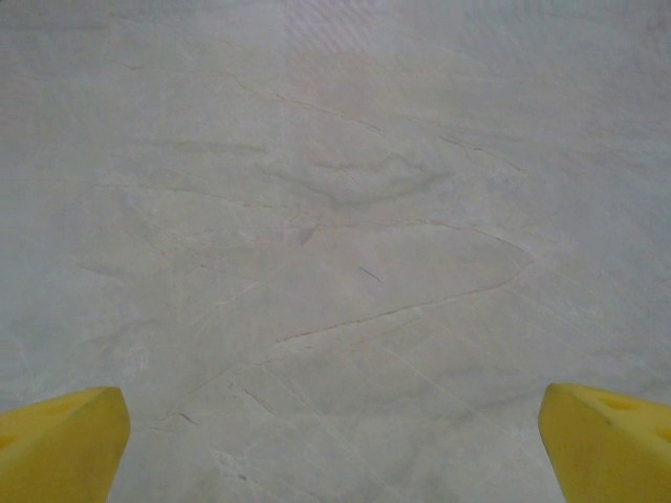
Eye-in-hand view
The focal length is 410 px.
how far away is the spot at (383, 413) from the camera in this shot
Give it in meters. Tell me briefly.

The spot at (383, 413) appears at a camera distance of 0.143m.

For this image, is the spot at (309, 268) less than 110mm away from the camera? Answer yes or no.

No.

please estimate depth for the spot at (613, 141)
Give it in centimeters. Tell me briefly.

The distance between the lens and the spot at (613, 141) is 23.6cm.

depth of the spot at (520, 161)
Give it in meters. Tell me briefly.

The range from the camera to the spot at (520, 161) is 0.222m.

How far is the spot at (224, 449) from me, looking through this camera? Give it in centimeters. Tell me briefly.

The depth of the spot at (224, 449) is 13.4cm.

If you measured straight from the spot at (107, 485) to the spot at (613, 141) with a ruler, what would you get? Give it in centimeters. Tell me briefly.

The distance separating the spot at (107, 485) and the spot at (613, 141) is roughly 28.3cm.

